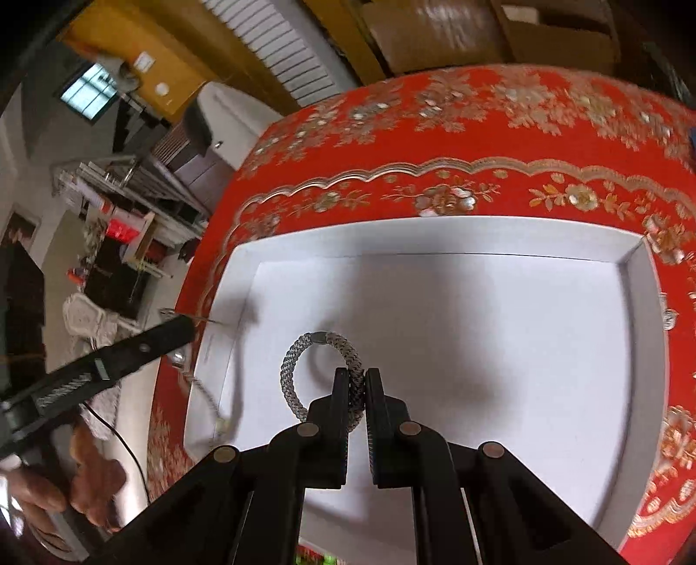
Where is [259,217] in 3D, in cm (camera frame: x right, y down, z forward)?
(-11.3, -11.4, 30.8)

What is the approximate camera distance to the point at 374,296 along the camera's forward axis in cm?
18.9

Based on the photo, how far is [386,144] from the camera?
250 mm

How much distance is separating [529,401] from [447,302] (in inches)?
3.18

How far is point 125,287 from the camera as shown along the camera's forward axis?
2340mm

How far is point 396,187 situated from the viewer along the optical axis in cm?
22.0

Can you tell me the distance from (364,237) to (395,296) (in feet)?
0.16

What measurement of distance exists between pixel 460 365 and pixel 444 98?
0.31 meters

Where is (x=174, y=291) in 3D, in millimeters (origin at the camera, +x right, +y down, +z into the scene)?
(-1620, -153, 2079)

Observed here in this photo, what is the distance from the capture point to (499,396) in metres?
0.13

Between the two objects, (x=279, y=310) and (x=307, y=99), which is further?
(x=307, y=99)

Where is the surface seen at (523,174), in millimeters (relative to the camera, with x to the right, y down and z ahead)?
(142, -110, 166)

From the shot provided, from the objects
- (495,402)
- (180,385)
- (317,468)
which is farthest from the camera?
(180,385)

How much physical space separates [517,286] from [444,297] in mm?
49

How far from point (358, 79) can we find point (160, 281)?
269.1 centimetres

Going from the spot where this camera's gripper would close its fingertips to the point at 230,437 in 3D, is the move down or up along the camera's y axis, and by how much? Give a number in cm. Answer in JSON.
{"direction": "down", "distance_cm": 8.3}

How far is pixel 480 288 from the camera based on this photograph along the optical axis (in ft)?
0.51

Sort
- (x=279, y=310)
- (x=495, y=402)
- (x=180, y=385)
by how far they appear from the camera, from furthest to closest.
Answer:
(x=180, y=385) → (x=279, y=310) → (x=495, y=402)

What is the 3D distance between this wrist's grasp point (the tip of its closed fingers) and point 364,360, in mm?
48

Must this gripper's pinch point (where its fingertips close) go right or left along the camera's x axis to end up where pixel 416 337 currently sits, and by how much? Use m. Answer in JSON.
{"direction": "right", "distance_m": 0.040}

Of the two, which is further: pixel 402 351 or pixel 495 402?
pixel 402 351

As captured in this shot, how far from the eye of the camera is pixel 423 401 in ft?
0.49

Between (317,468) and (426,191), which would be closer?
(317,468)

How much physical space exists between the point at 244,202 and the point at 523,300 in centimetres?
36.5

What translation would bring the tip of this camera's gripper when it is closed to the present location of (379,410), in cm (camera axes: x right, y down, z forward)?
(0.9, -0.2, -4.4)

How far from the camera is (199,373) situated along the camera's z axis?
216 millimetres

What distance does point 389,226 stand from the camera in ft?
0.55
